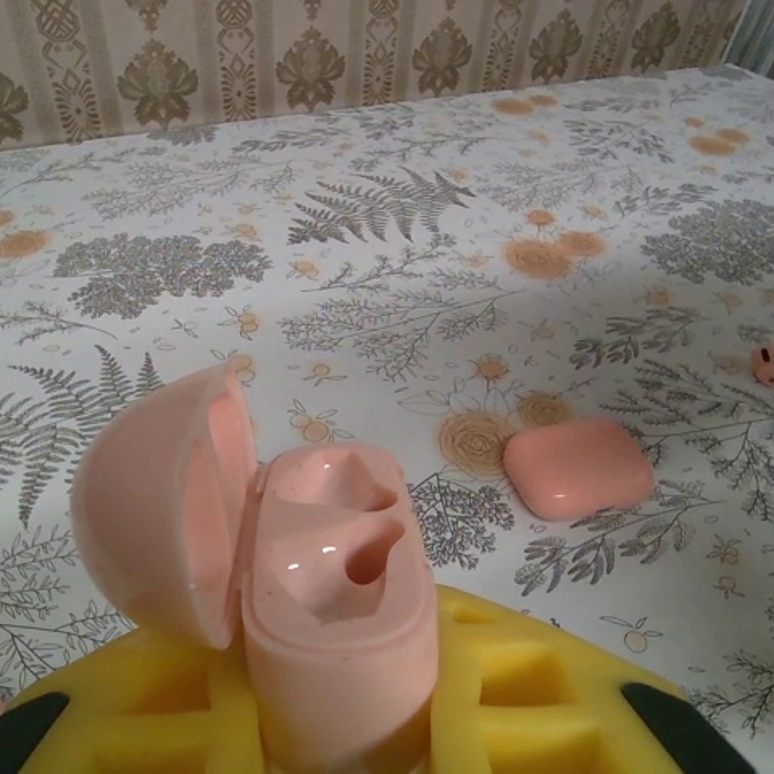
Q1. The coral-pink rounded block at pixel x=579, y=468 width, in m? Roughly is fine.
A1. 0.06 m wide.

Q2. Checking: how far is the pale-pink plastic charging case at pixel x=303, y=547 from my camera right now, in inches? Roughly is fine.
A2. Maybe 3 in.

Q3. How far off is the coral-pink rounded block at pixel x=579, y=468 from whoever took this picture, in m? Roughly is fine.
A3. Approximately 0.26 m.

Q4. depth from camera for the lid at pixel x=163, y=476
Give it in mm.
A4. Approximately 61 mm.

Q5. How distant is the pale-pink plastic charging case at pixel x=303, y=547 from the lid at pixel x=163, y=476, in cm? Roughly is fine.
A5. Around 2 cm, point to point.

